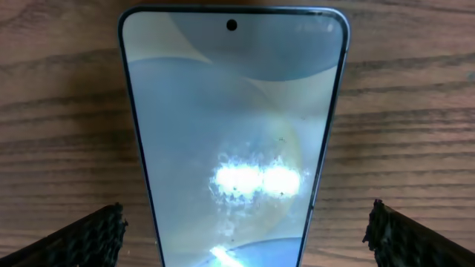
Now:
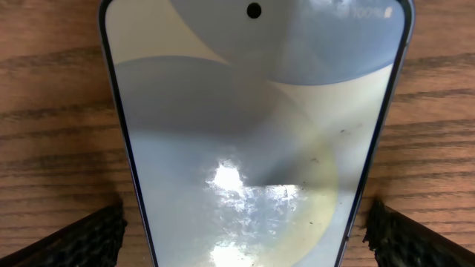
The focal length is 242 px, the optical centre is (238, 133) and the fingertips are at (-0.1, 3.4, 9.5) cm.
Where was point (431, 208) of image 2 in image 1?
[382, 185]
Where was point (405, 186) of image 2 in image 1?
[361, 166]
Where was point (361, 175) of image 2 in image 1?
[319, 152]
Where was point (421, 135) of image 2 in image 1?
[371, 123]
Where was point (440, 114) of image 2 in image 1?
[383, 106]
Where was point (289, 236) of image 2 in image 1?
[264, 204]
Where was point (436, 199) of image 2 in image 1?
[386, 177]
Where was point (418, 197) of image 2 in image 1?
[371, 176]
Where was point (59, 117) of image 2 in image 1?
[83, 103]
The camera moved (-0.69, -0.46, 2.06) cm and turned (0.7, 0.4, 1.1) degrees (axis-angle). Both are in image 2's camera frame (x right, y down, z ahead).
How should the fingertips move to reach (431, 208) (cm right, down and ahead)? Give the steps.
In image 1: (382, 185)
Lens distortion: small
With the camera's turn undone = (382, 185) rotated by (-0.7, -0.4, -1.1) degrees = (381, 185)
Parallax in x = 381 - 431 = -50 px
Pixels from centre = 381 - 238 = 143 px
Depth = (focal length * move right - pixels from centre * move ahead) / parallax = (242 * (-0.69) - 143 * 2.06) / (-50) = (-166.98 - 294.58) / (-50) = -461.56 / (-50) = 9.2 cm
Right of the camera = (x - centre x) * depth / focal length = (431 - 238) * 9.2 / 242 = 7.3 cm
Down from the camera = (y - centre y) * depth / focal length = (208 - 133) * 9.2 / 242 = 2.9 cm
From the fingertips = (right, down, depth) - fingertips = (7.3, 2.9, 9.2) - (-0.1, 3.4, 9.5) = (7.4, -0.5, -0.3) cm
Between the fingers? no
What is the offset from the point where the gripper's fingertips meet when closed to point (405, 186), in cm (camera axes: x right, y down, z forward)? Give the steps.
In image 1: (361, 166)
Lens distortion: small
With the camera's turn undone = (361, 166) rotated by (-0.7, -0.4, -1.1) degrees = (360, 167)
Parallax in x = 360 - 405 = -45 px
Pixels from centre = 360 - 238 = 122 px
Depth = (focal length * move right - pixels from centre * move ahead) / parallax = (242 * (-0.69) - 122 * 2.06) / (-45) = (-166.98 - 251.32) / (-45) = -418.3 / (-45) = 9.3 cm
Right of the camera = (x - centre x) * depth / focal length = (405 - 238) * 9.3 / 242 = 6.4 cm
Down from the camera = (y - centre y) * depth / focal length = (186 - 133) * 9.3 / 242 = 2.0 cm
From the fingertips = (right, down, depth) - fingertips = (6.4, 2.0, 9.3) - (-0.1, 3.4, 9.5) = (6.5, -1.4, -0.2) cm
Between the fingers? no
